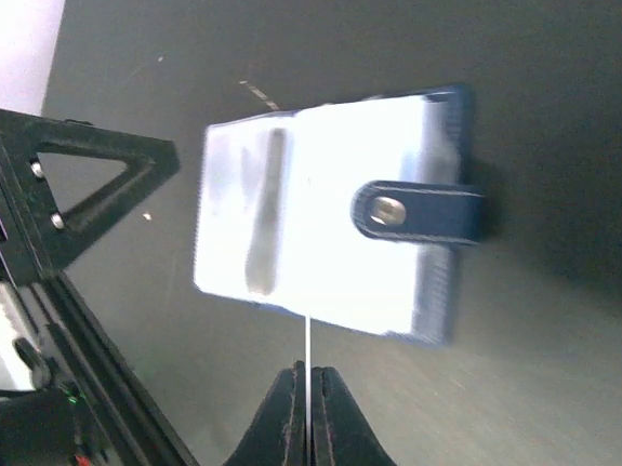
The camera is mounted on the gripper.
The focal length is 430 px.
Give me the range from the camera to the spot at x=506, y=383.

15.1 centimeters from the camera.

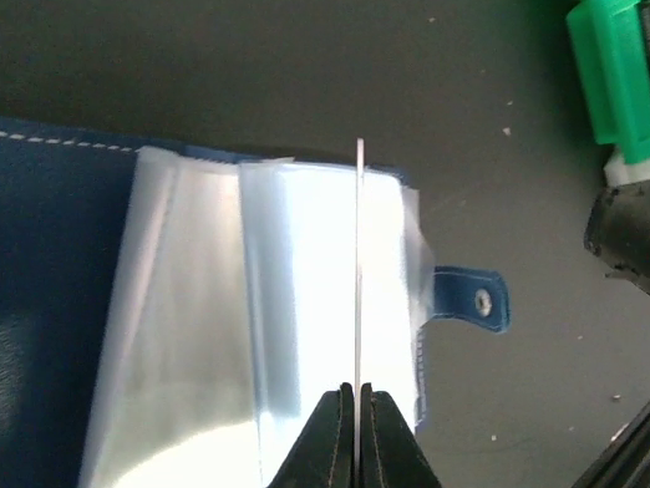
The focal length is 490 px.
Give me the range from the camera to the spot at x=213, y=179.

12.5 centimeters from the camera.

